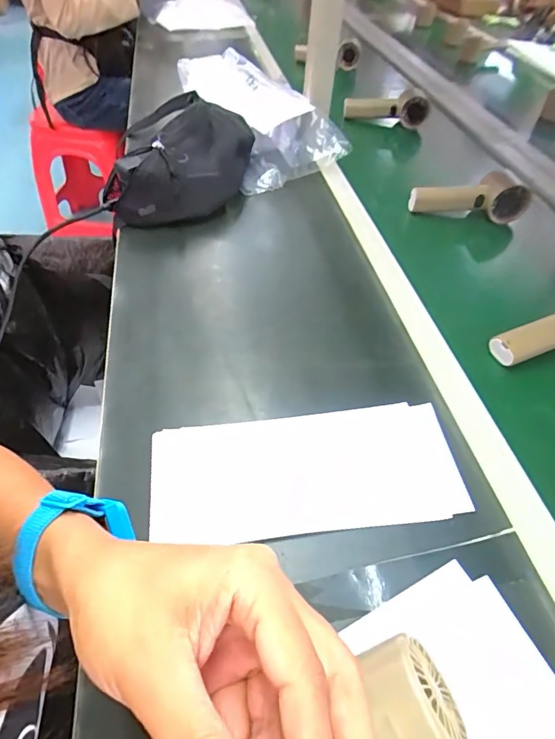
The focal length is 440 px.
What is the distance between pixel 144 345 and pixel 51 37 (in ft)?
4.146

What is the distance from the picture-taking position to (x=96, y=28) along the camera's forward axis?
116.3 cm

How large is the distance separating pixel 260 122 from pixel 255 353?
53.9cm

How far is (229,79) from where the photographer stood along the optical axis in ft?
2.565

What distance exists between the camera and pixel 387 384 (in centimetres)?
41.5

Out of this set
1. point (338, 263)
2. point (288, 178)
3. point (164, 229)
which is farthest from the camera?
point (288, 178)

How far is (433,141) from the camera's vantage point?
0.862 meters

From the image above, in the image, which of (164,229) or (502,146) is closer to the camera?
(164,229)

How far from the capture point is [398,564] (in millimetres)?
313

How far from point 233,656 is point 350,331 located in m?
0.344

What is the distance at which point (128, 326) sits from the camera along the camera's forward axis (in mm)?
468

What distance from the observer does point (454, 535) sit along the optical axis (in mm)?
324

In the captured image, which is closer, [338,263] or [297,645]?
[297,645]

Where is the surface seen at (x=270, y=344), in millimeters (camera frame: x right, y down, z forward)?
(-8, -26, 459)

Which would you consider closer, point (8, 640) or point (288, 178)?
point (8, 640)

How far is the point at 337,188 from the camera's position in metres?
0.659

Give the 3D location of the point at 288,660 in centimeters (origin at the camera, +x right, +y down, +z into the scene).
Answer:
(0.4, 9.5, 14.4)

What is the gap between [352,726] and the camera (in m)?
0.146

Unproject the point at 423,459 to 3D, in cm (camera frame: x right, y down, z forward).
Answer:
(13.4, 8.3, 40.2)

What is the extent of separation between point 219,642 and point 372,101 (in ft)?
3.019

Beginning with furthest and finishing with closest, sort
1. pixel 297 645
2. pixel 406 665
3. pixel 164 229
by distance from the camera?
pixel 164 229 > pixel 406 665 > pixel 297 645

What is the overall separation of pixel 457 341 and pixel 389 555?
1.414ft

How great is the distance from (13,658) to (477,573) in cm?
28.2
